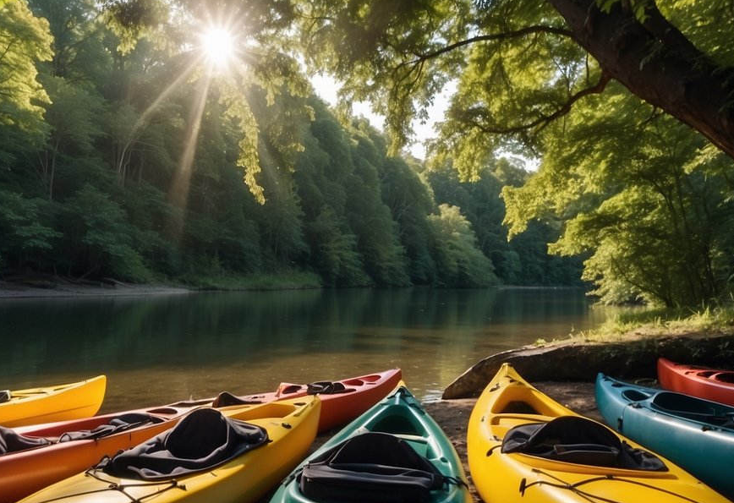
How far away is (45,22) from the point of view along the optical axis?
22220 millimetres

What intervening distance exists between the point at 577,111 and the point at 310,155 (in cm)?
3346

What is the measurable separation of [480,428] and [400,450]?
1440 millimetres

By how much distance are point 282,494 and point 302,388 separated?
3.33 m

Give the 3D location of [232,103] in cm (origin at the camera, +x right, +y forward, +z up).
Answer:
(-306, 1104, 330)

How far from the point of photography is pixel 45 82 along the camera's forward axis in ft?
80.8

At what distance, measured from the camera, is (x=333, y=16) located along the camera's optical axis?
28.6 feet

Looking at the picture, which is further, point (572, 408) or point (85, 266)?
point (85, 266)

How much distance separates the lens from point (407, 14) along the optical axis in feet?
26.1

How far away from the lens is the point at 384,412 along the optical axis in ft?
14.9

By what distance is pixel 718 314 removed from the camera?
28.7 feet

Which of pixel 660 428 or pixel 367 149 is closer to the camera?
pixel 660 428

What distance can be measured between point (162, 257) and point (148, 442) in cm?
2865

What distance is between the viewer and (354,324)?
16660 millimetres

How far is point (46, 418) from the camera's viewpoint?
5129 millimetres

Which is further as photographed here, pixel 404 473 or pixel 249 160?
pixel 249 160

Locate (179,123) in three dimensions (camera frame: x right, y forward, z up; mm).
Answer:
(-11991, 30945, 8040)

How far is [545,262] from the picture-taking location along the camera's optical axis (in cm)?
7288

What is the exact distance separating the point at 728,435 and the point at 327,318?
50.1 feet

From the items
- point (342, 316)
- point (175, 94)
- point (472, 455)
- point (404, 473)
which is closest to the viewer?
point (404, 473)

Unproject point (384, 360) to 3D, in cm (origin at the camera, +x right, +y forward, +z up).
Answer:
(36, 1032, -239)

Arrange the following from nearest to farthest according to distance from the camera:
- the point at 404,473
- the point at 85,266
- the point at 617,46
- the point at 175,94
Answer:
the point at 404,473, the point at 617,46, the point at 85,266, the point at 175,94

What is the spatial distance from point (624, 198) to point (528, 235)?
63.5m
